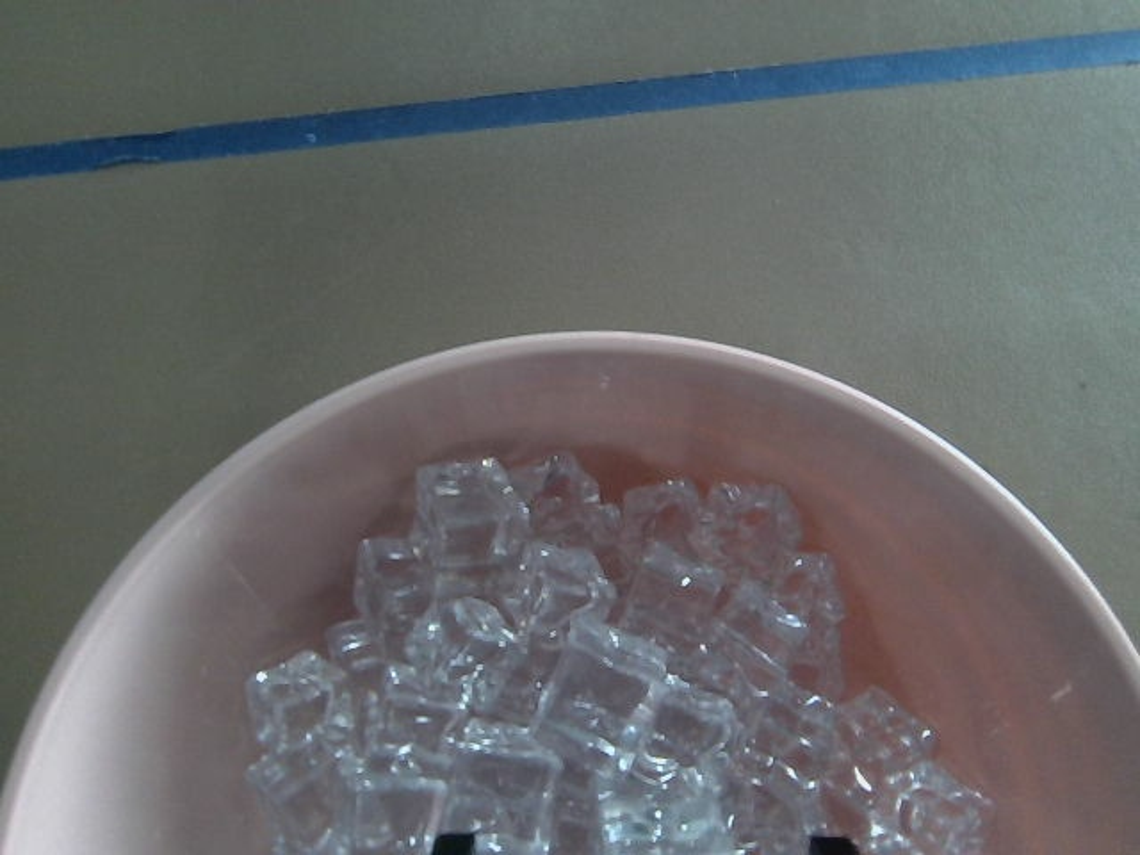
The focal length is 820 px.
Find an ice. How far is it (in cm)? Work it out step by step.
Position in the image: (504, 775)
Opposite edges: (451, 780), (553, 797)
Span in pixels = √((553 - 451)² + (797 - 780)²) = 103 px
Physical span ≈ 2.3 cm
Distance = focal length × physical span / span in pixels = 820 × 2.3 / 103 = 18.3 cm
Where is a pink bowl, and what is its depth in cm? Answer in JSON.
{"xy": [975, 622], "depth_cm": 16.5}
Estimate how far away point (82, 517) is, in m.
0.24
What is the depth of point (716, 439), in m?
0.17
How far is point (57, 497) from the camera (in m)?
0.24
